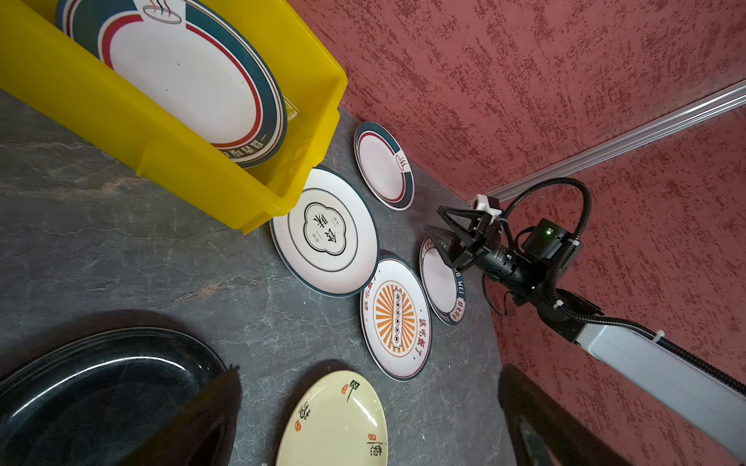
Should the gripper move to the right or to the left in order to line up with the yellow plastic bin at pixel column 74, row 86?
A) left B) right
A
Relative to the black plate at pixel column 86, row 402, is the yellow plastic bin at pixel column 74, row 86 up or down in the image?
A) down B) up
B
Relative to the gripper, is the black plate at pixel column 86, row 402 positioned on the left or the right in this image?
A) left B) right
A
